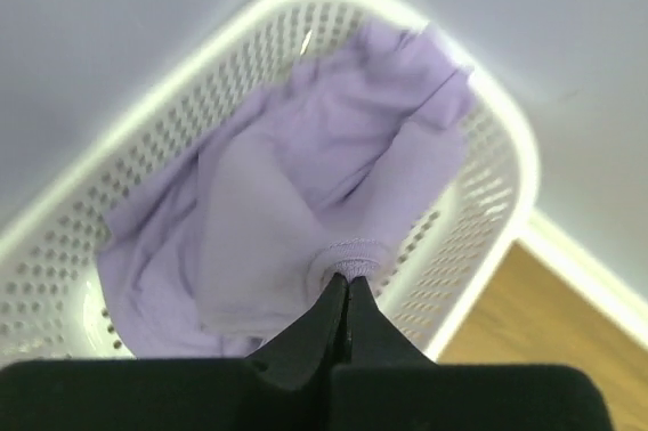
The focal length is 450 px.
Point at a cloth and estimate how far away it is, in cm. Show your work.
Location: (310, 186)
Endpoints: (109, 311), (467, 87)
Apparent size = sqrt((467 - 109)^2 + (311 - 87)^2) = 422 px
Actual size: about 31.7 cm
Distance = focal length * actual size / apparent size = 450 * 31.7 / 422 = 33.8 cm
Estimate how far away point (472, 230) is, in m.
0.355
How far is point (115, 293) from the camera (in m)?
0.327
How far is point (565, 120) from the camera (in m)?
0.315
